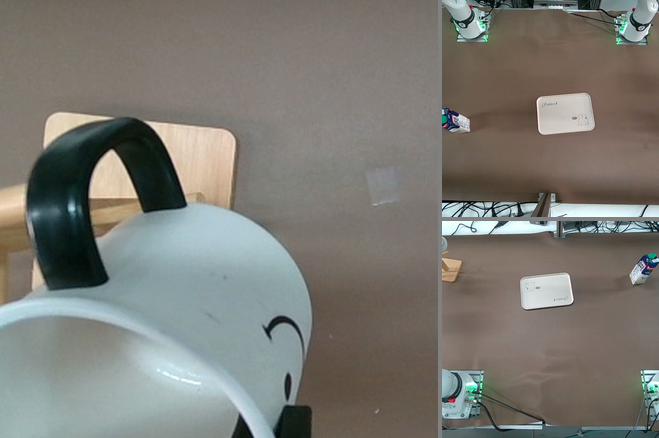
the surface at [133, 337] depth from viewpoint	23cm
the surface at [55, 110] depth from viewpoint	50cm
the surface at [269, 67] depth from viewpoint	47cm
the surface at [402, 132] depth from viewpoint	45cm
the surface at [294, 207] depth from viewpoint	47cm
the surface at [416, 276] depth from viewpoint	45cm
